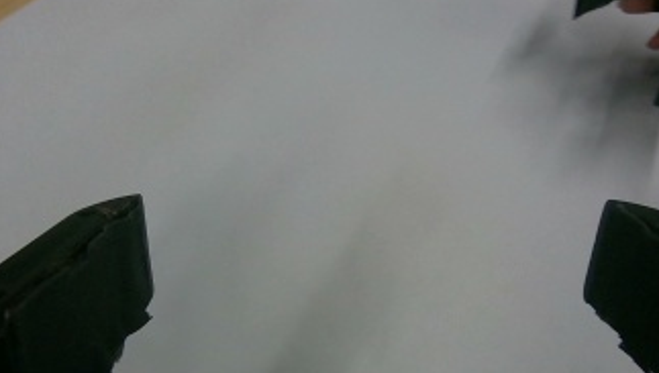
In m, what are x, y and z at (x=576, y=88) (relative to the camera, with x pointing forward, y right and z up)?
(0.342, 0.190, 0.075)

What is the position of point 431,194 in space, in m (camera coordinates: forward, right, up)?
(0.276, 0.063, -0.005)

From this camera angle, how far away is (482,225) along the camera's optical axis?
268mm

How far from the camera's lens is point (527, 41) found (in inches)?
14.36

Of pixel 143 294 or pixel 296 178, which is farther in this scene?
pixel 296 178

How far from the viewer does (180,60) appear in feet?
1.032

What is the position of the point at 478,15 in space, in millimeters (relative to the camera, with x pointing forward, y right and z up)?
(377, 125, 144)

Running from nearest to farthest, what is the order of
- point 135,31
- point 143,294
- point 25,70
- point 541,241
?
1. point 143,294
2. point 541,241
3. point 25,70
4. point 135,31

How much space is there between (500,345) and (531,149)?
140mm

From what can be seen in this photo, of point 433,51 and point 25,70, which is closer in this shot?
point 25,70

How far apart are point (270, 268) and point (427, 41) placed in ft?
0.732

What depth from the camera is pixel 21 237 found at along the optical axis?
0.233m

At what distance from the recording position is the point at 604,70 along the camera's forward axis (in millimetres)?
356

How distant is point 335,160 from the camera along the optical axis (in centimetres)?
28.2

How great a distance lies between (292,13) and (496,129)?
0.181 metres

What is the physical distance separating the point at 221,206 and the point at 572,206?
0.219 metres

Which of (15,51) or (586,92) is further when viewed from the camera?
(586,92)

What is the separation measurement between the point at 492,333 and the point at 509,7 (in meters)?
0.288

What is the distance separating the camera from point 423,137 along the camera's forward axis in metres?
0.300

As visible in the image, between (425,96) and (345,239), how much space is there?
0.130 meters

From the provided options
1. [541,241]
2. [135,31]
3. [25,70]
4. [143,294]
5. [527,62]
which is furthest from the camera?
[527,62]

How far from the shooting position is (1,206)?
241 mm

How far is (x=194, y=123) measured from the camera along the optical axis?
0.938 feet
